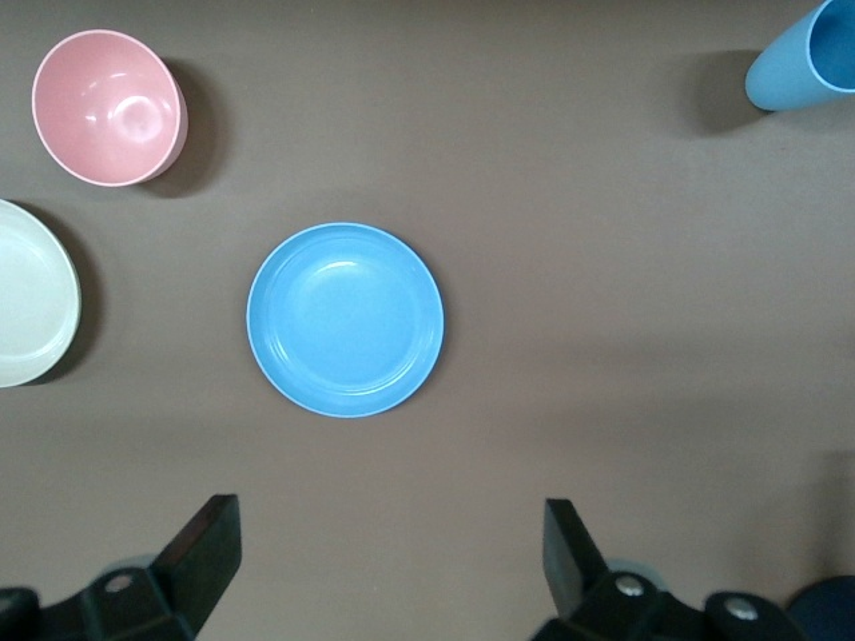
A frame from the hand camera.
Width across the blue plate near (x=346, y=321), please. Report lengths in centimeters. Answer: Approximately 20.2 cm.
From the beige plate near (x=27, y=294), how far is the blue plate near (x=346, y=321), in centimeters? Answer: Approximately 33.5 cm.
distance camera the beige plate near (x=27, y=294)
Report lengths in centimeters. Answer: Approximately 53.3 cm.
